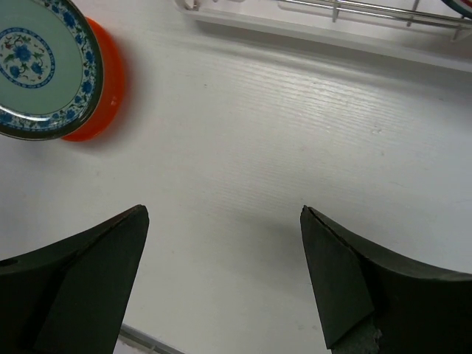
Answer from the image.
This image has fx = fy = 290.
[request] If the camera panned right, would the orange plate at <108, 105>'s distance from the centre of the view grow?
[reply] yes
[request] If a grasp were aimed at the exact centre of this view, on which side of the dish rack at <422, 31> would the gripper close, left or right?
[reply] left
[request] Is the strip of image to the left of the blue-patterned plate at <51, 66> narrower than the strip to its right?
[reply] yes
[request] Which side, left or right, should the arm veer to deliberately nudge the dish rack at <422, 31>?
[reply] right
